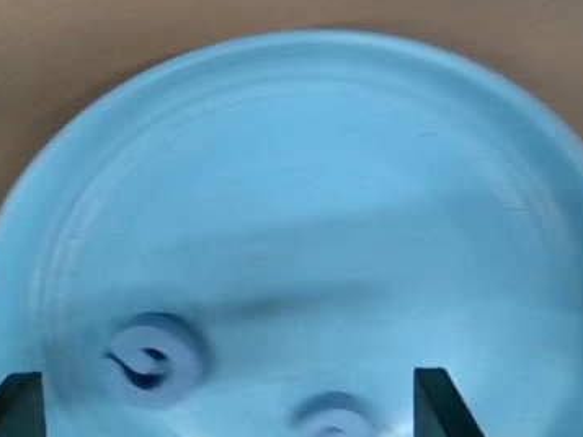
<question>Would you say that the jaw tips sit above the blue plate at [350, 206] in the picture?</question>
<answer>No</answer>
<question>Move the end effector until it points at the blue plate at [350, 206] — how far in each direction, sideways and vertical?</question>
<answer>Right: 36 mm / up: 39 mm</answer>
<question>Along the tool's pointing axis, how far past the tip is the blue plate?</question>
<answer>38 mm</answer>
